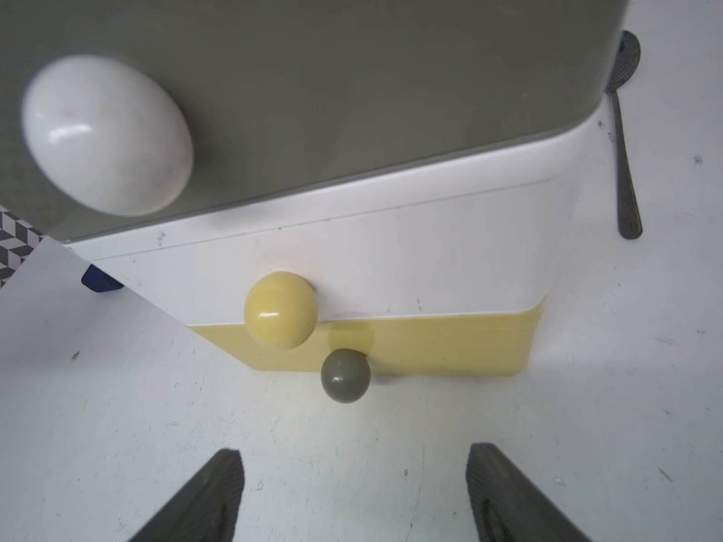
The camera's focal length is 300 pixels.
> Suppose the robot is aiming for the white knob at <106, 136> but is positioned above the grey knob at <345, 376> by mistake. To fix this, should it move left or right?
Left.
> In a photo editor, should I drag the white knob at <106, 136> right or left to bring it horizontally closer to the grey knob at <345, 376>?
Right.
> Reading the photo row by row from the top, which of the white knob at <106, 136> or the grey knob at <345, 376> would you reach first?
The white knob.
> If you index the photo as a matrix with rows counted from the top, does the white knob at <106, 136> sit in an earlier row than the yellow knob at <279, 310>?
Yes.
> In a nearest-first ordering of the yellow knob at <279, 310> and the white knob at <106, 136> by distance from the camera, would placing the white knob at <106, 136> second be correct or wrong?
Wrong.
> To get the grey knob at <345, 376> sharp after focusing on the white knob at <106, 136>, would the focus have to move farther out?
Yes.
